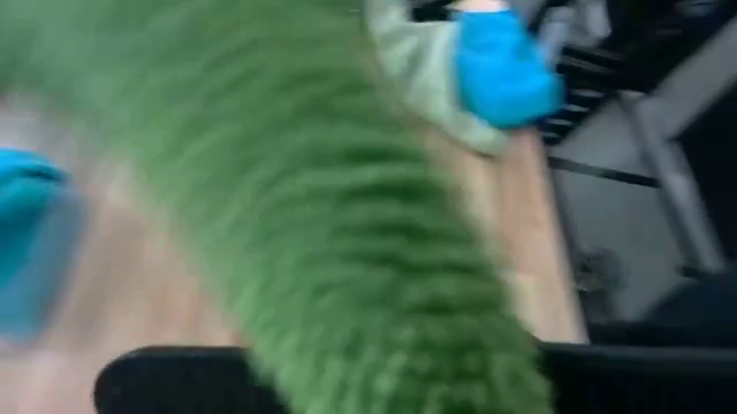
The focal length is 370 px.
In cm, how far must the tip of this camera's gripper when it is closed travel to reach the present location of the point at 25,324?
37.5

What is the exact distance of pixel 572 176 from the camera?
1.868 m

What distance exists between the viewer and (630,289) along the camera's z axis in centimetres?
160.8

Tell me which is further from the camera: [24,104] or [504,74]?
[504,74]

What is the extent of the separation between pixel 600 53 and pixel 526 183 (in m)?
0.405

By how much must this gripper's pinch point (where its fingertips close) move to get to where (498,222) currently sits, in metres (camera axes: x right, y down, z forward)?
(0.161, -0.002, 0.394)

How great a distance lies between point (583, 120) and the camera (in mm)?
819

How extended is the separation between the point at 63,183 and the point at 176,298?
146 mm

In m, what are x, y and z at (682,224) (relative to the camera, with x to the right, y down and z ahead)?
(1.576, 0.074, 1.867)

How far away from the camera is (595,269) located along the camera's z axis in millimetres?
454

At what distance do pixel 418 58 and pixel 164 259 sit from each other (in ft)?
1.451

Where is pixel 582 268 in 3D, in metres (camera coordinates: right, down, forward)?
(0.269, 0.074, 0.473)

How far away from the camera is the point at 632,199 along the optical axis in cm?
189.4

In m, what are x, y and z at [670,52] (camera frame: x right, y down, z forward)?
(0.546, -0.288, 0.672)

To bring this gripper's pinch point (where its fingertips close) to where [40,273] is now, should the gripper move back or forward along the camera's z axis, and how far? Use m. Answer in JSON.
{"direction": "forward", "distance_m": 0.212}

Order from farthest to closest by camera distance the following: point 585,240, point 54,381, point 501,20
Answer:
point 585,240
point 501,20
point 54,381

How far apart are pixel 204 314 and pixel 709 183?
2.333 meters

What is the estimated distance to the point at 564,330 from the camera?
1.481 feet

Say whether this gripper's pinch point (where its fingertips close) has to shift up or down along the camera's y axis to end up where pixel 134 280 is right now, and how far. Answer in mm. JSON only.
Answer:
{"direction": "down", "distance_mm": 48}

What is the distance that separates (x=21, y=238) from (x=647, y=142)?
2.737 metres

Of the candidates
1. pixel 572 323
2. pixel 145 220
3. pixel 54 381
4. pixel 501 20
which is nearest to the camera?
pixel 54 381

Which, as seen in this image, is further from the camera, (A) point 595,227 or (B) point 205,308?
(A) point 595,227

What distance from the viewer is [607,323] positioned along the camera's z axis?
17.83 inches

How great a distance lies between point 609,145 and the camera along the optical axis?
2091 millimetres

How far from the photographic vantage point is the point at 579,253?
1.571 ft

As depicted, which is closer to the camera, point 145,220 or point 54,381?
point 54,381

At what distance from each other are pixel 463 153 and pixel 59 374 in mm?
513
